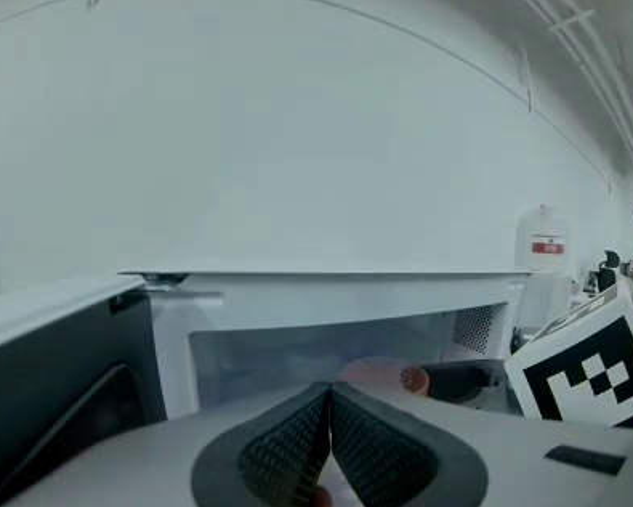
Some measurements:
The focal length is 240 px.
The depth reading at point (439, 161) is 96.6 cm.
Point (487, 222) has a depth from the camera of 107.5 cm.
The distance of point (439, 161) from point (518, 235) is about 71.2 cm.
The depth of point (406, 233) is 93.1 cm.
